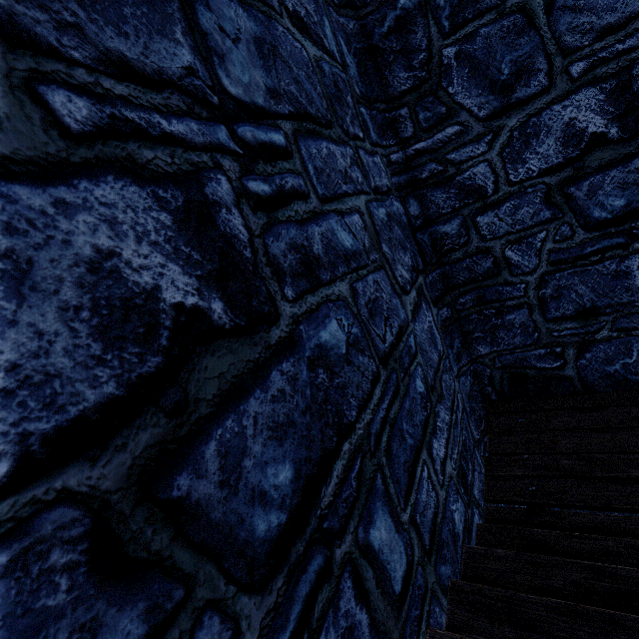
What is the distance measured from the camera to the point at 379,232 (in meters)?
2.47

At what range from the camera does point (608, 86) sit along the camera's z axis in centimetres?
262

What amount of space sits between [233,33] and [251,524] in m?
1.94

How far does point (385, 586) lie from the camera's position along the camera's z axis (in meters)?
1.42

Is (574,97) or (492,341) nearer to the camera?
(574,97)

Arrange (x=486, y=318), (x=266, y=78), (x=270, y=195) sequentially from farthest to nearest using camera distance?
(x=486, y=318)
(x=266, y=78)
(x=270, y=195)

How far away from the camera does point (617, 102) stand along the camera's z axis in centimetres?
262

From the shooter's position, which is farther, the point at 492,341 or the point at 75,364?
the point at 492,341

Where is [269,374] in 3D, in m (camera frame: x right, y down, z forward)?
(-0.18, 0.19, 1.12)

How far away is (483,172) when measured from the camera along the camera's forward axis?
3193 millimetres

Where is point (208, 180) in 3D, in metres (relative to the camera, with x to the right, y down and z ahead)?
(-0.38, -0.48, 1.09)

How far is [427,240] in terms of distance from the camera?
347 centimetres

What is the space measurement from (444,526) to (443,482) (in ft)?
0.93

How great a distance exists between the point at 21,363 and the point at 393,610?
172 cm

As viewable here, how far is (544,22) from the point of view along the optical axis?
2.64 metres

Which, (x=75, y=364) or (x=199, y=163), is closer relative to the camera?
(x=75, y=364)

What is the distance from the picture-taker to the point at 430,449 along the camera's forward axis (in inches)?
90.3

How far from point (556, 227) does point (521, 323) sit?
1047mm

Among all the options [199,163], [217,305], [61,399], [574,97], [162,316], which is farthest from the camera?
[574,97]

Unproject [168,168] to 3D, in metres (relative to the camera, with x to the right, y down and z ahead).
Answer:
(-0.46, -0.46, 0.97)

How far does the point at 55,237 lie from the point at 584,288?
406 cm

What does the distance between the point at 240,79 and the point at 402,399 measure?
1.93 meters

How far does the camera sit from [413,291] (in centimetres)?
287
